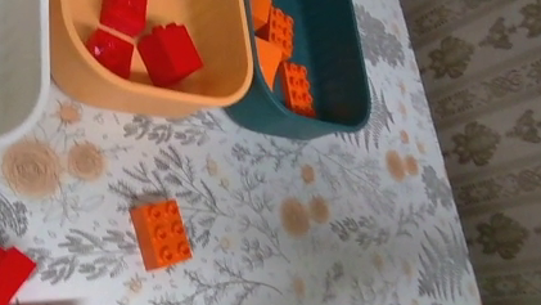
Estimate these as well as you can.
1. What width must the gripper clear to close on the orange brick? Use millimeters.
Approximately 36mm
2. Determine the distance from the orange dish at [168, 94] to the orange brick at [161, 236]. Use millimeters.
Approximately 102mm
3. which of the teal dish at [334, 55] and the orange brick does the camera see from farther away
The teal dish
